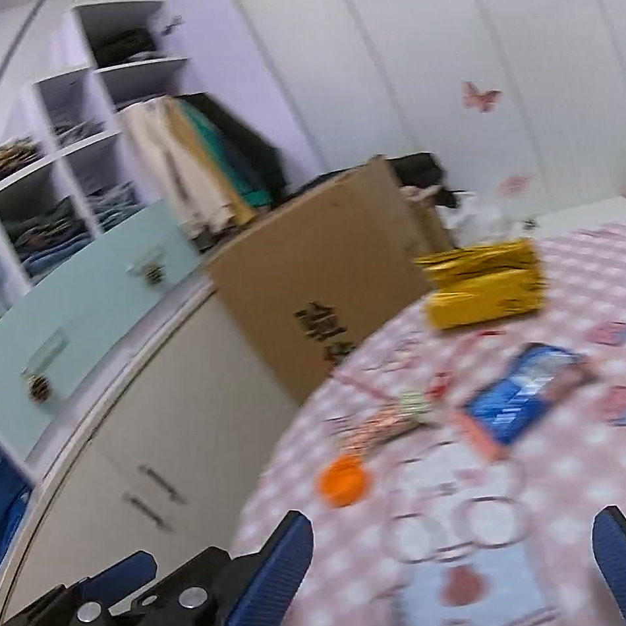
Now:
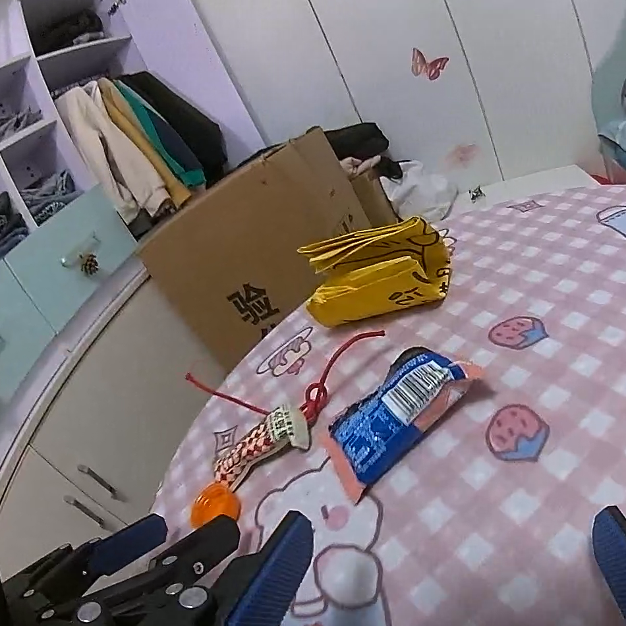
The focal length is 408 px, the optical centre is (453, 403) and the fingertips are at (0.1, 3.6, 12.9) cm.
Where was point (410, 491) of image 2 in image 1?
[542, 452]
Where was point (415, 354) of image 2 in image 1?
[535, 347]
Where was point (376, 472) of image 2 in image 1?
[512, 438]
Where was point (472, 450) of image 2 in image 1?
[588, 420]
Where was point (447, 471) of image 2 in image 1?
[570, 436]
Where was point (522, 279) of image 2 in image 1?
[608, 293]
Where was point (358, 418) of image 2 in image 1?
[492, 396]
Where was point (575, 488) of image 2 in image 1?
out of view
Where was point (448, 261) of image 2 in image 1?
[540, 278]
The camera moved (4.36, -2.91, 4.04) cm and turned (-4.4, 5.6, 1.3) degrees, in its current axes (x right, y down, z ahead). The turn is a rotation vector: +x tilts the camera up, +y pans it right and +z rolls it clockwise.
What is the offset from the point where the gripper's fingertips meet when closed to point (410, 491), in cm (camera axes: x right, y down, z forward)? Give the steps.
In image 1: (542, 452)
Lens distortion: small
With the camera's turn undone = (542, 452) rotated by (4.4, -5.6, -1.3) degrees = (501, 418)
Shift in x = 501 − 410 = 91 px
Pixels from centre = 501 − 453 = 48 px
Depth = (focal length × move right − pixels from centre × move ahead) / shift = (408 × 4.36 − 48 × 4.04) / 91 = (1778.88 − 193.92) / 91 = 1584.96 / 91 = 17.4 cm
Right of the camera = (x − centre x) × depth / focal length = (410 − 453) × 17.4 / 408 = -1.8 cm
Down from the camera = (y − centre y) × depth / focal length = (491 − 403) × 17.4 / 408 = 3.8 cm
From the fingertips = (right, down, depth) − fingertips = (-1.8, 3.8, 17.4) − (0.1, 3.6, 12.9) = (-1.9, 0.2, 4.5) cm
Between the fingers? no
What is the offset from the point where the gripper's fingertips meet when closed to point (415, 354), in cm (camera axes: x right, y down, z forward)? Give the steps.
In image 1: (535, 347)
Lens distortion: small
With the camera's turn undone = (535, 347) rotated by (4.4, -5.6, -1.3) degrees = (493, 314)
Shift in x = 493 − 415 = 78 px
Pixels from centre = 493 − 453 = 40 px
Depth = (focal length × move right − pixels from centre × move ahead) / shift = (408 × 4.36 − 40 × 4.04) / 78 = (1778.88 − 161.6) / 78 = 1617.28 / 78 = 20.7 cm
Right of the camera = (x − centre x) × depth / focal length = (415 − 453) × 20.7 / 408 = -1.9 cm
Down from the camera = (y − centre y) × depth / focal length = (354 − 403) × 20.7 / 408 = -2.5 cm
From the fingertips = (right, down, depth) − fingertips = (-1.9, -2.5, 20.7) − (0.1, 3.6, 12.9) = (-2.0, -6.1, 7.8) cm
Between the fingers? no
